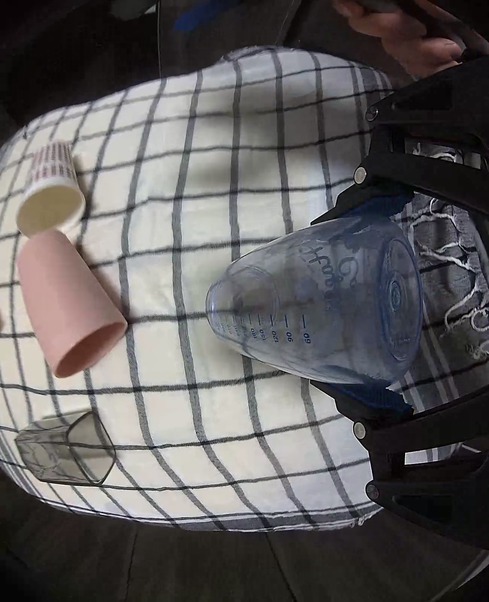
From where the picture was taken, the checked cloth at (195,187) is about 19.2 centimetres away.
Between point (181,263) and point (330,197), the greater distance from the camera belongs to point (330,197).
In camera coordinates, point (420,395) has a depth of 18.5 centimetres.
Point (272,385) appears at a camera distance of 19.6 centimetres.
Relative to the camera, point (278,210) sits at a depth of 20.7 centimetres.
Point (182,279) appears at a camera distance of 18.7 centimetres.
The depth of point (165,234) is 18.5 centimetres.
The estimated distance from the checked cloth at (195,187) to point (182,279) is 8.9 centimetres.
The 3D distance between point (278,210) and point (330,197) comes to 6.4 centimetres.
